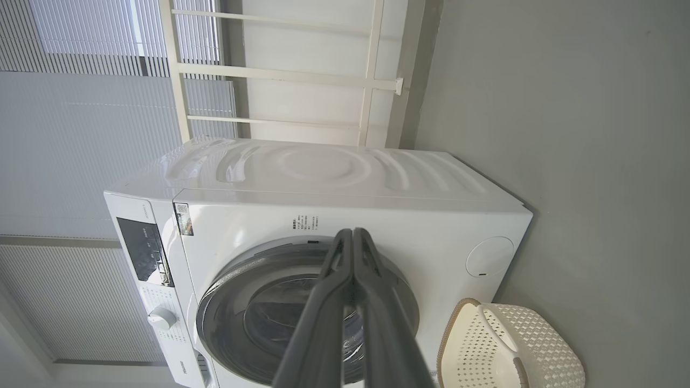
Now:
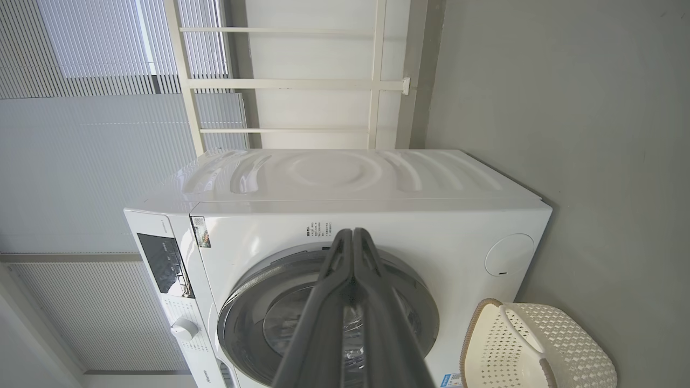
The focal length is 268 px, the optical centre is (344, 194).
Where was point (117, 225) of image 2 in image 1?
[95, 209]
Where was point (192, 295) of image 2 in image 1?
[171, 284]
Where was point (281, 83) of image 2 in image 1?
[274, 74]
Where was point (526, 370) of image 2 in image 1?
[500, 369]
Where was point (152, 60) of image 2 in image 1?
[140, 40]
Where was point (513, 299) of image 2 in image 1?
[491, 300]
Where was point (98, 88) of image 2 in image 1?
[82, 66]
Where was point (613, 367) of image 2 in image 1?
[582, 368]
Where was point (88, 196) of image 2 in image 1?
[65, 178]
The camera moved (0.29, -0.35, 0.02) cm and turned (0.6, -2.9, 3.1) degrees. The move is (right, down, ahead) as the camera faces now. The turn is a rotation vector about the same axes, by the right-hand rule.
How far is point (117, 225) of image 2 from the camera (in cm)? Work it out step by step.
Same point in image 1: (95, 209)
Lens distortion: too large to triangulate
Estimated depth ≈ 136.1 cm
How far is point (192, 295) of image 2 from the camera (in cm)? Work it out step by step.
Same point in image 1: (171, 284)
Lens distortion: small
Corrected for the turn = (171, 284) rotated by (-0.6, 2.9, -3.1) degrees = (194, 293)
Shift in x = 194 − 192 = 2 px, too small to triangulate
Estimated depth ≈ 52.9 cm
